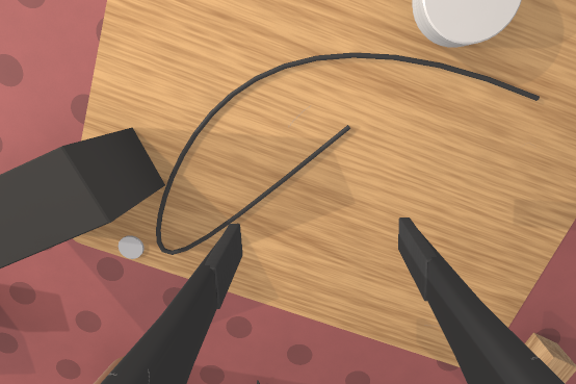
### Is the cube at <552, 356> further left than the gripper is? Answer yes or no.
no

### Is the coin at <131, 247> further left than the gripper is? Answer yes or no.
yes

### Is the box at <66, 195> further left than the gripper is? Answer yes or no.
yes

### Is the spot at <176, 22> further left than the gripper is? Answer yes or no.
yes

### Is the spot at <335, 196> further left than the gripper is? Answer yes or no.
no

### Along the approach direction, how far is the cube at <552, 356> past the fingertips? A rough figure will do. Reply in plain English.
The approach-axis offset between the TCP and the cube at <552, 356> is 2in.

